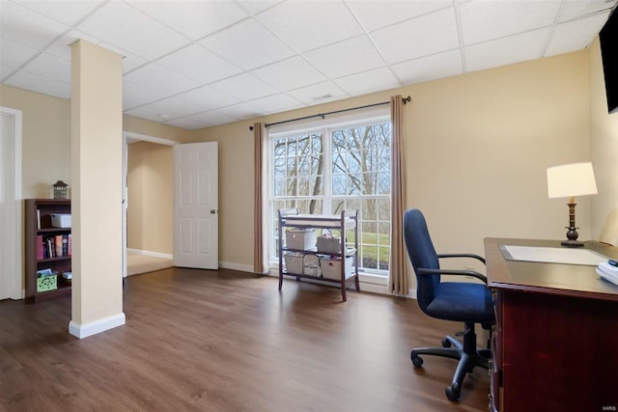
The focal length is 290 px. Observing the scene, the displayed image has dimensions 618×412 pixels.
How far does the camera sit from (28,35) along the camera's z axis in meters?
2.32

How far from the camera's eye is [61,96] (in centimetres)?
362

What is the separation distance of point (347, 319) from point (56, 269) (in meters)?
3.62

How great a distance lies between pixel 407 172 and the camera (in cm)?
338

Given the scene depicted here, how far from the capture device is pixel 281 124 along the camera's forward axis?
434 centimetres

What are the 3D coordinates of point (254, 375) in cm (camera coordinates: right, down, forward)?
(-35, 108, 184)

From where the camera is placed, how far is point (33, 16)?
2.09 meters

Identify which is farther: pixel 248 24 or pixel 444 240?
pixel 444 240

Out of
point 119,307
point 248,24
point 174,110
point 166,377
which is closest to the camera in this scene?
point 166,377

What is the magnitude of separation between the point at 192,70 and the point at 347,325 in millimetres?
2943

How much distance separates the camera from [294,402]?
5.19ft

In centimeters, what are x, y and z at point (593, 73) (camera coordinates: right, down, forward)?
(242, -113, 245)

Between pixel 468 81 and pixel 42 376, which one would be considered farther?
pixel 468 81

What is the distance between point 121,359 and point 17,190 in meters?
2.70

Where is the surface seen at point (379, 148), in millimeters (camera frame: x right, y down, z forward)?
(907, -751, 3732)

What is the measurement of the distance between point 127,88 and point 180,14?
1790 millimetres

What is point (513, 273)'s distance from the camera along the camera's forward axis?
113 centimetres

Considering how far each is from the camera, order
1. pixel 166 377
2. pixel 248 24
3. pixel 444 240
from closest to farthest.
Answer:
pixel 166 377, pixel 248 24, pixel 444 240

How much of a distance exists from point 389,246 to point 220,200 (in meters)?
3.00

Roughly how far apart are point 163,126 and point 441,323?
196 inches

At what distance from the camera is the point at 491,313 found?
1.58 meters

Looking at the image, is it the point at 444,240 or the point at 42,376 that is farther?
the point at 444,240

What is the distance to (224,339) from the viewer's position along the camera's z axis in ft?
7.68
